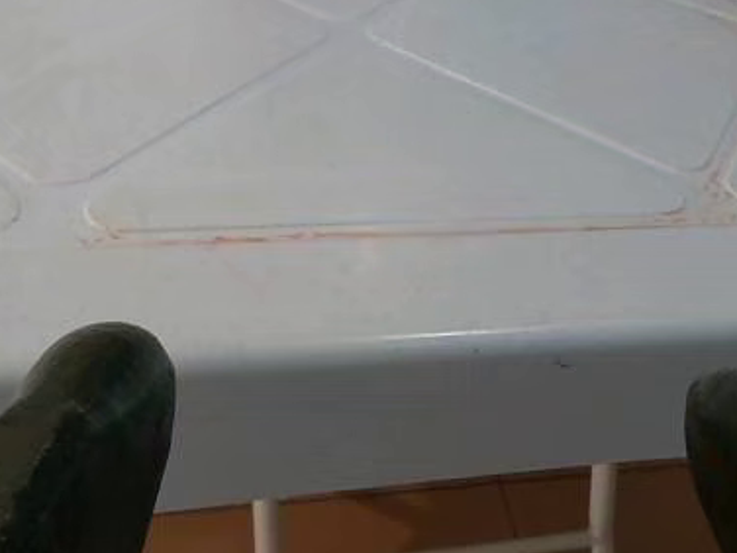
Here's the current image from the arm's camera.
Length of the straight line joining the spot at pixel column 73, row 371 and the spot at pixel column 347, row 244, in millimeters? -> About 73 millimeters
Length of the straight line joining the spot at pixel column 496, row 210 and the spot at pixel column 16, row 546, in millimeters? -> About 119 millimeters
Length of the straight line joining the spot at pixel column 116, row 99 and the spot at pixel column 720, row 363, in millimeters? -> About 141 millimeters
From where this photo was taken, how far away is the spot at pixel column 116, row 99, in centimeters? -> About 18.6 centimeters
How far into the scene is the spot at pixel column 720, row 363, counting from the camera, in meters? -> About 0.145 meters
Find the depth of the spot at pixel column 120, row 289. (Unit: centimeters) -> About 13.6 centimeters
